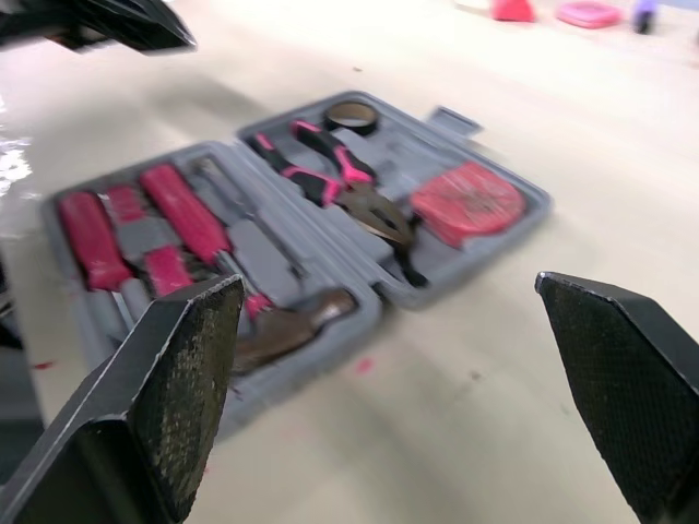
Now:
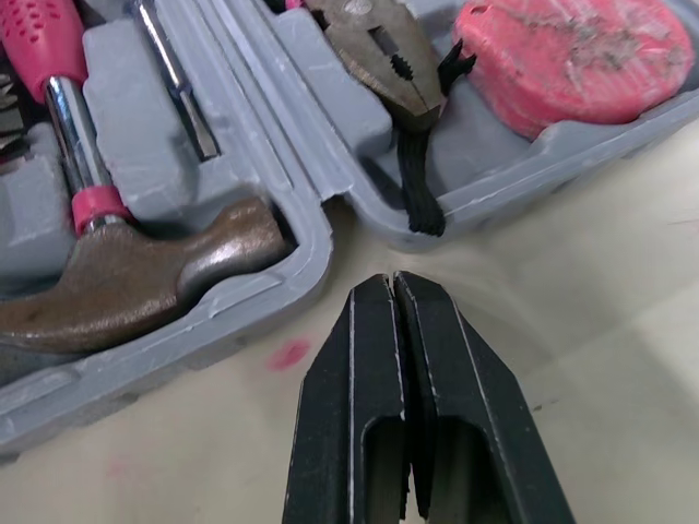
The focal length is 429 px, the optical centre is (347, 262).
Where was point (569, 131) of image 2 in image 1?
[475, 241]
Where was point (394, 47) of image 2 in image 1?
[385, 216]
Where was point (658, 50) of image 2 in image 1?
[506, 201]
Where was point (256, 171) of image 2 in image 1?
[331, 279]
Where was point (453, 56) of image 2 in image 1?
[414, 216]
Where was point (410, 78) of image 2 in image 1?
[395, 228]
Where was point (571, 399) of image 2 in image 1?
[509, 358]
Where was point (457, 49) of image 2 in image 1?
[414, 213]
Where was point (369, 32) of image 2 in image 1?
[371, 211]
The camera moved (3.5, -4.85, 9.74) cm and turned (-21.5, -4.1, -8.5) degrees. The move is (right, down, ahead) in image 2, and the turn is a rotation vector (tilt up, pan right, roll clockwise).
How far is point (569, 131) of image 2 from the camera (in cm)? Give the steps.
Same point in image 1: (475, 241)
Lens distortion: small
With the camera's turn undone = (475, 241) rotated by (21.5, 4.1, 8.5) degrees = (537, 91)
Parallax in y = 91 - 131 = -40 px
Pixels from centre = 91 - 262 = -171 px
Depth = (focal length * move down - pixels from centre * move ahead) / parallax = (429 * (-4.85) - (-171) * 9.74) / (-40) = (-2080.65 - (-1665.54)) / (-40) = -415.11 / (-40) = 10.4 cm
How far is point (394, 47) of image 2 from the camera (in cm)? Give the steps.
Same point in image 1: (385, 216)
Lens distortion: small
With the camera's turn undone = (385, 216) rotated by (21.5, 4.1, 8.5) degrees = (443, 47)
Parallax in x = 443 - 394 = 49 px
Pixels from centre = 443 - 347 = 96 px
Depth = (focal length * move right - pixels from centre * move ahead) / parallax = (429 * 3.5 - 96 * 9.74) / 49 = (1501.5 - 935.04) / 49 = 566.46 / 49 = 11.6 cm
